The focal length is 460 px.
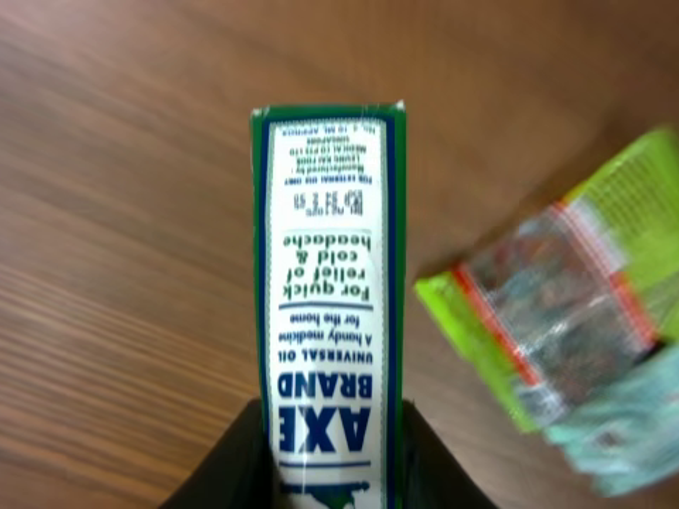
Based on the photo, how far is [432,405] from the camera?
326 millimetres

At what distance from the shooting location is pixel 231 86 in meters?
0.264

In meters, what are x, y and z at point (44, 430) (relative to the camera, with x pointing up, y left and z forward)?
(-0.120, 0.201, 0.307)

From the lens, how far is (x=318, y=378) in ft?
0.245

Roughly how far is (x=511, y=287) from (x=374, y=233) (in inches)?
8.98

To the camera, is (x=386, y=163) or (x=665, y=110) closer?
(x=386, y=163)

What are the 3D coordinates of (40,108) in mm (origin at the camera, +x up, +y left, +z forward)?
(84, 171, 258)

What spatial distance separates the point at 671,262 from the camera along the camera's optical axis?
10.84 inches

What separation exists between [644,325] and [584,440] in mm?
89

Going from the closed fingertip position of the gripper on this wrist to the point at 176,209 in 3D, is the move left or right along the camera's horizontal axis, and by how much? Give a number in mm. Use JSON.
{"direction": "left", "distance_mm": 98}

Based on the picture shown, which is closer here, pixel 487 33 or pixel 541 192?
pixel 487 33

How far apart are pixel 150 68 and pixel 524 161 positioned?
23.0cm

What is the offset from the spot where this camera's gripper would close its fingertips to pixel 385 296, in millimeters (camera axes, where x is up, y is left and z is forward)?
(28, -9, -18)

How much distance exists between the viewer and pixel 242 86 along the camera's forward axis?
0.264m

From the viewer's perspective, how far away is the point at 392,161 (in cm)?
8.1

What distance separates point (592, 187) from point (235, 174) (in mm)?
213

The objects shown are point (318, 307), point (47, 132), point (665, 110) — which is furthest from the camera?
point (665, 110)

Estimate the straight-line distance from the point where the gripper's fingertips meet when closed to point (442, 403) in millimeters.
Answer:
253

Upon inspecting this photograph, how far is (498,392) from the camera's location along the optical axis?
12.61 inches

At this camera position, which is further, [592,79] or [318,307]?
[592,79]

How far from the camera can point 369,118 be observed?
83 millimetres

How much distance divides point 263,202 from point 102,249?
239 mm

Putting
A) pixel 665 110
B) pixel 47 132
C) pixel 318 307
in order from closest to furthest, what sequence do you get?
pixel 318 307
pixel 47 132
pixel 665 110

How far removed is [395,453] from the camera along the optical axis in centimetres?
7.5

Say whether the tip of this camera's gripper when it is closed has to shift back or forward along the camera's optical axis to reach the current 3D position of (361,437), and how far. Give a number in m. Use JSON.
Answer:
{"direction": "back", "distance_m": 0.021}

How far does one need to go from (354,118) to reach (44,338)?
0.294 m

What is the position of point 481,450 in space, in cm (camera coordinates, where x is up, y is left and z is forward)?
(-14.5, -10.5, 33.9)
